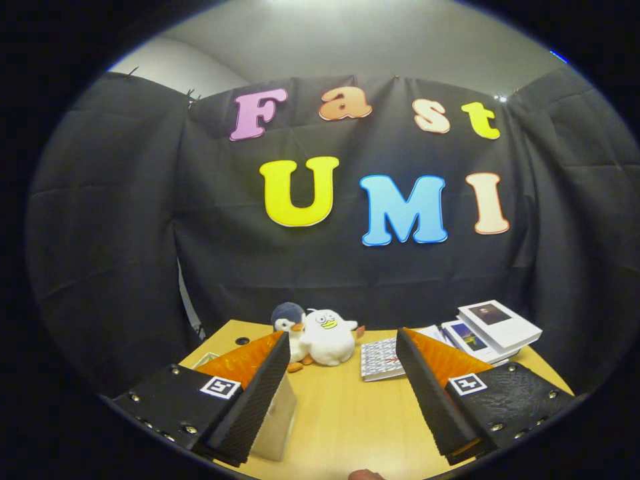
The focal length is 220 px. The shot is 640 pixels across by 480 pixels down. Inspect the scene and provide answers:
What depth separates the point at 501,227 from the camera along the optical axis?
0.70 m

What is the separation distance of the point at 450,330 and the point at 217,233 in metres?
0.97

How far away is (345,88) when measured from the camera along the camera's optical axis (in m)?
0.77

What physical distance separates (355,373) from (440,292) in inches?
20.63

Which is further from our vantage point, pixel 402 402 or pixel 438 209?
pixel 438 209

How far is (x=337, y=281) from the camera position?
0.85 m

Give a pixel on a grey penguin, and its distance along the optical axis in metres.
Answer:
(287,320), 0.528 metres

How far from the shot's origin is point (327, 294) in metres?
0.86

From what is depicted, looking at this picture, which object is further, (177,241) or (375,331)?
(177,241)

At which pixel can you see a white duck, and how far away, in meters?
[329, 337], 0.536 meters

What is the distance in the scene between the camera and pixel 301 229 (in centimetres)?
84.8

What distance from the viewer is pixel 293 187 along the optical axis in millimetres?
846

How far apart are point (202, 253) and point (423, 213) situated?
3.204 ft

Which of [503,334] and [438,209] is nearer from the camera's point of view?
[503,334]

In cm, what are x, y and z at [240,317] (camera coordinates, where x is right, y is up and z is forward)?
(-38.5, -40.9, 92.8)

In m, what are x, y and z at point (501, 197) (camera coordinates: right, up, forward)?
(0.770, 0.224, 0.689)

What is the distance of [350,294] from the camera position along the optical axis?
0.84 meters

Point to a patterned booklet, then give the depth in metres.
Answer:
[380, 359], 0.484 metres

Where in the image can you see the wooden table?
(343,413)

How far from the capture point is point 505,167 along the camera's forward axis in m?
0.67

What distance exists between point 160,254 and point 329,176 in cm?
85.3
